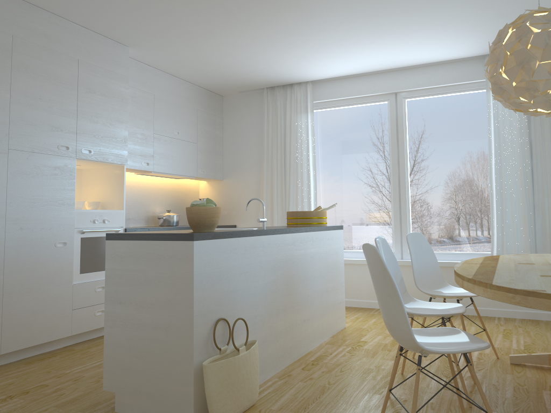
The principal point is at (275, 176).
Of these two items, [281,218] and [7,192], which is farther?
[281,218]

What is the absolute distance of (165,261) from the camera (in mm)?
2472

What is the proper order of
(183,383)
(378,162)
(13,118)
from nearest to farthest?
1. (183,383)
2. (13,118)
3. (378,162)

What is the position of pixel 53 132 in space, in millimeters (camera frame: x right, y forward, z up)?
(-1773, 3804, 351)

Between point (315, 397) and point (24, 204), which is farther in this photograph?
point (24, 204)

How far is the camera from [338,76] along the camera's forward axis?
5659 mm

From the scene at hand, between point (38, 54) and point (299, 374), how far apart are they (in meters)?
3.07

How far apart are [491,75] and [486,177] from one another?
8.38 ft

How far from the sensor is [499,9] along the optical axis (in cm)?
390

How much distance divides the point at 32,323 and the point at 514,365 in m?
3.46

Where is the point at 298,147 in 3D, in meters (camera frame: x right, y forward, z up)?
(0.28, 5.85, 0.35)

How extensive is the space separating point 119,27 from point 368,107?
2947mm

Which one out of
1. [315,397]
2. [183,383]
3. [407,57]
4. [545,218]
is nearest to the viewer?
[183,383]

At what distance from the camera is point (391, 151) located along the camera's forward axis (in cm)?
549

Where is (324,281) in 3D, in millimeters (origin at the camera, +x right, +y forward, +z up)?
(411, 4020, -887)

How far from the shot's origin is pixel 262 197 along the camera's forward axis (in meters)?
6.03

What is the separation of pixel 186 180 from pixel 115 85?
2.11 m

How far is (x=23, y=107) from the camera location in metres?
3.58

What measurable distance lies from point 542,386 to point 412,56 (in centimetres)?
333

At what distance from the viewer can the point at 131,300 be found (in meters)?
2.55

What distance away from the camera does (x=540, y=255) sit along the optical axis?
3.50 meters

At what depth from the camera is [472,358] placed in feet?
11.2

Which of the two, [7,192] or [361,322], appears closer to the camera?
[7,192]
